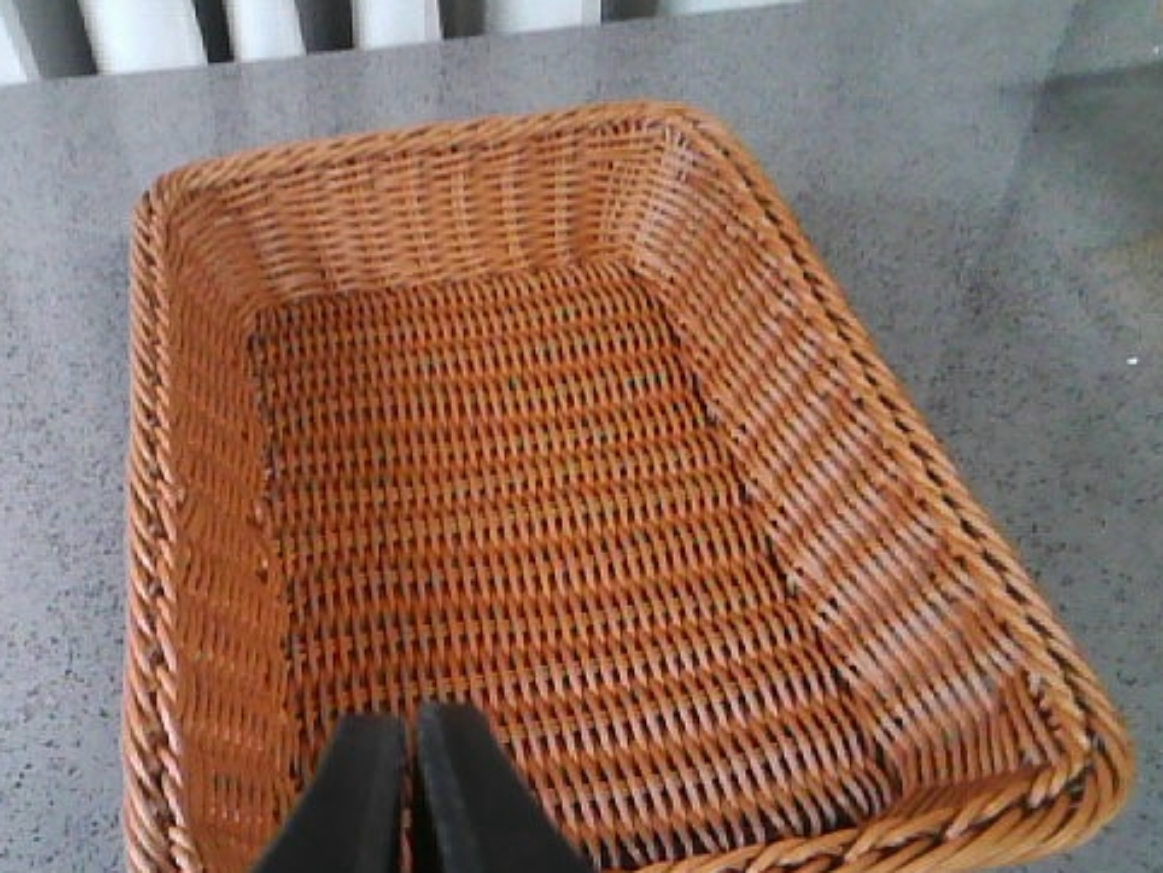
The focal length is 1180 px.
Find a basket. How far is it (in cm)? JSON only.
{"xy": [519, 423], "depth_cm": 44.3}
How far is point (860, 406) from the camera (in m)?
0.377
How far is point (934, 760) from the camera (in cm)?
32.6
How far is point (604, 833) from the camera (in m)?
0.329
